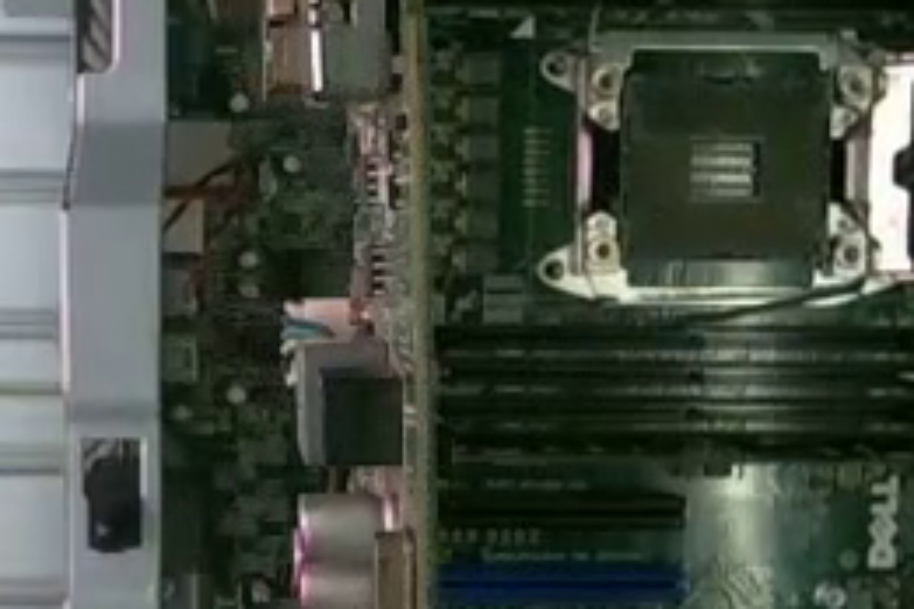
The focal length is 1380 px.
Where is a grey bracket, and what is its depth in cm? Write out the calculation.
Position in the image: (110, 232)
Opposite edges: (65, 338), (160, 340)
Size in the image = √((160 − 65)² + (340 − 338)²) = 95 px
Physical size ≈ 1.6 cm
Depth = focal length × physical size / size in the image = 1380 × 1.6 / 95 = 23.2 cm
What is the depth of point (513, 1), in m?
0.377
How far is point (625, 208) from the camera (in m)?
0.379
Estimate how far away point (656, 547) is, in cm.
38.8
